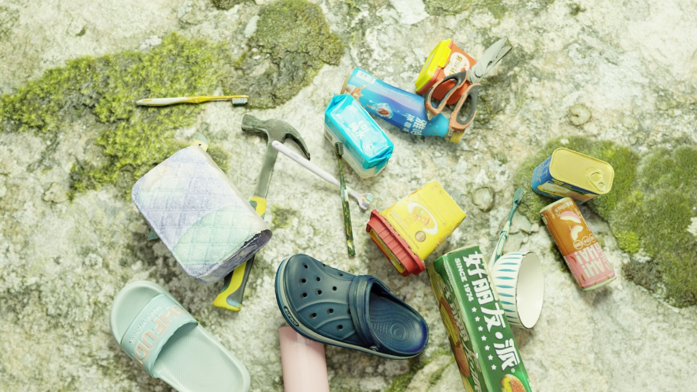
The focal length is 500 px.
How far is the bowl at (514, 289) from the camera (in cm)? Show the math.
Edge pixels: (509, 252), (533, 326)
True size ≈ 12.0 cm
Size in pixels = √((533 − 509)² + (326 − 252)²) = 78 px
Depth = focal length × true size ÷ size in pixels = 500 × 12.0 ÷ 78 = 76.9 cm
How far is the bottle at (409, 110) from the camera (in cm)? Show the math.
Edge pixels: (346, 77), (460, 138)
True size ≈ 22.2 cm
Size in pixels = √((460 − 346)² + (138 − 77)²) = 129 px
Depth = focal length × true size ÷ size in pixels = 500 × 22.2 ÷ 129 = 86.0 cm
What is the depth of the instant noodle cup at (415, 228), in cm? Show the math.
Edge pixels: (382, 253), (449, 195)
True size ≈ 13.6 cm
Size in pixels = √((449 − 382)² + (253 − 195)²) = 89 px
Depth = focal length × true size ÷ size in pixels = 500 × 13.6 ÷ 89 = 76.4 cm
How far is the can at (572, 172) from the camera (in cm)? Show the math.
Edge pixels: (537, 166), (609, 190)
True size ≈ 12.7 cm
Size in pixels = √((609 − 537)² + (190 − 166)²) = 76 px
Depth = focal length × true size ÷ size in pixels = 500 × 12.7 ÷ 76 = 83.6 cm
